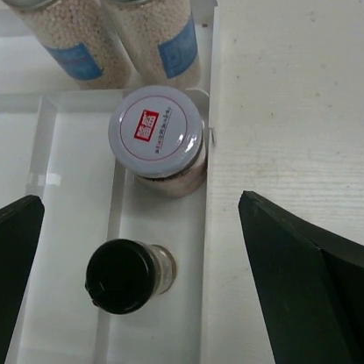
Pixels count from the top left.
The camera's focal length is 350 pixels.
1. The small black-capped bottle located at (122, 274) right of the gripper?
no
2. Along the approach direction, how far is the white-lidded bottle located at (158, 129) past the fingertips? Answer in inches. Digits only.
3.0
